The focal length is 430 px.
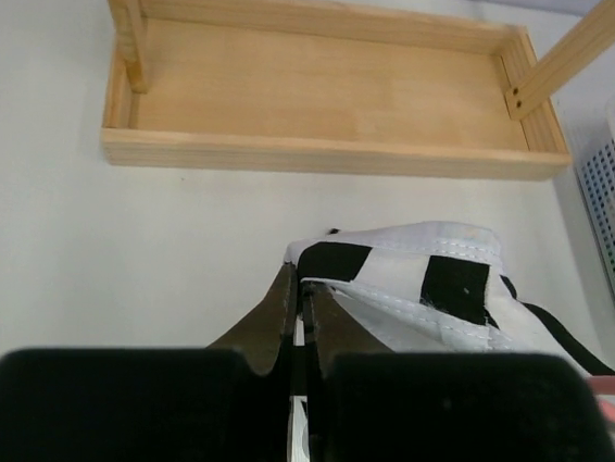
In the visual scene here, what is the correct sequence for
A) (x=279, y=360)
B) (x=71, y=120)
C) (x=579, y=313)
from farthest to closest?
1. (x=579, y=313)
2. (x=71, y=120)
3. (x=279, y=360)

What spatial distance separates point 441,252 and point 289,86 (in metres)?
0.464

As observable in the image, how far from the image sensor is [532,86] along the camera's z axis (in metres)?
0.571

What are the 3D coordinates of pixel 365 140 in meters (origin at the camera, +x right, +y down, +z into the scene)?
(0.075, -0.117, 0.548)

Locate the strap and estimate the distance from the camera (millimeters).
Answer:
(438,274), 137 millimeters

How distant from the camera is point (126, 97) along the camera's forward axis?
1.555 feet

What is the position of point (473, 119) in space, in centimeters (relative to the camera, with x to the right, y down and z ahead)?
(23.7, -16.0, 60.1)

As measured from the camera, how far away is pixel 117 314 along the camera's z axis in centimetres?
41.6

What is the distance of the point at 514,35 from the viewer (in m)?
0.623

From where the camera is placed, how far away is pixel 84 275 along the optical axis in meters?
0.423

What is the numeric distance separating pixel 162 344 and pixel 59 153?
24.1 centimetres

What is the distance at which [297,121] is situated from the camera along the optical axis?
1.769 feet

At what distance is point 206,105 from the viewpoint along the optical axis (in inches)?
20.49

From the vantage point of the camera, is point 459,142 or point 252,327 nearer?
point 252,327

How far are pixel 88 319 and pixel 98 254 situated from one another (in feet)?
0.214

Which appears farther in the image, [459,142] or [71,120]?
[459,142]

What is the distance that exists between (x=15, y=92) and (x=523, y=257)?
64.2cm

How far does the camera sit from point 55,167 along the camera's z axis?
0.457 meters
